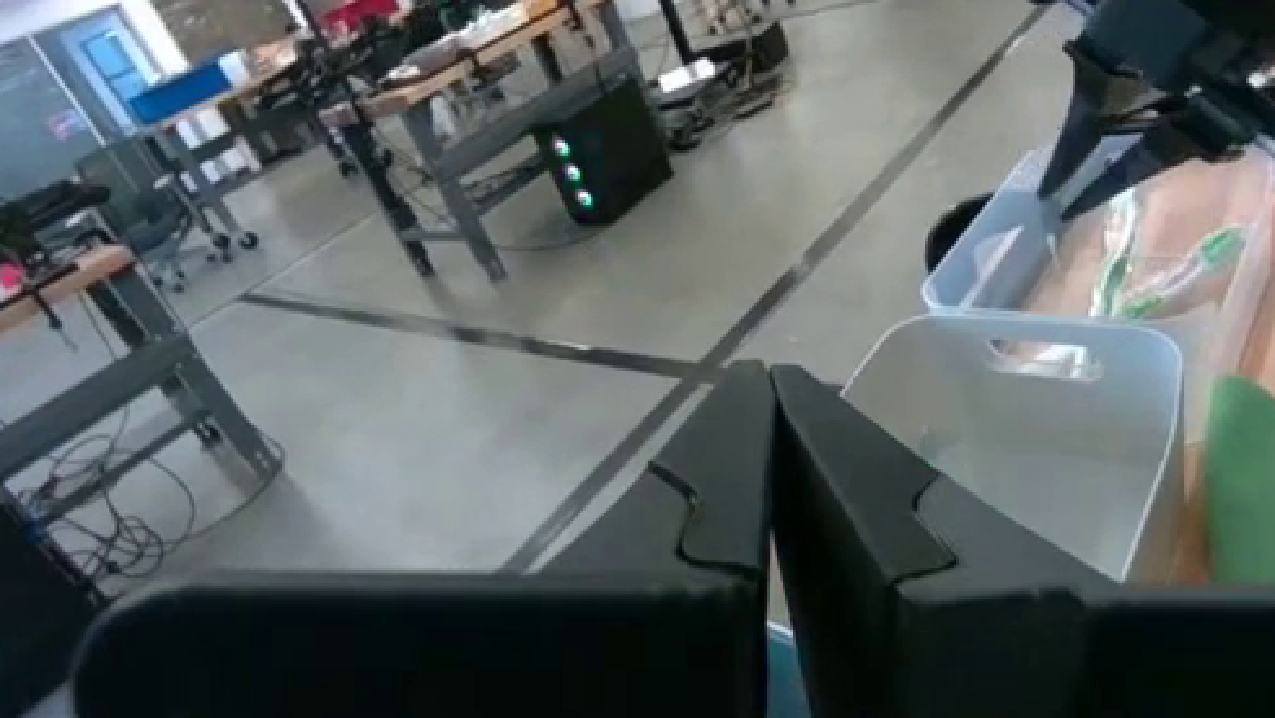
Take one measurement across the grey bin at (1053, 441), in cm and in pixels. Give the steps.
True size ≈ 14.1 cm
Edges: (912, 321), (1183, 484)
Size in pixels = √((1183 - 912)² + (484 - 321)²) = 316 px
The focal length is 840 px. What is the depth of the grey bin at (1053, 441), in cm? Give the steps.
Depth = focal length · true size / size in pixels = 840 · 14.1 / 316 = 37.5 cm
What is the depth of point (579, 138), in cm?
359.7
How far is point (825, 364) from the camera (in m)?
2.15
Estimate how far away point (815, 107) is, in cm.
406.0
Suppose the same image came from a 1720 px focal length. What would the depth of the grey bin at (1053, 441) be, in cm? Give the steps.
Depth = focal length · true size / size in pixels = 1720 · 14.1 / 316 = 76.7 cm
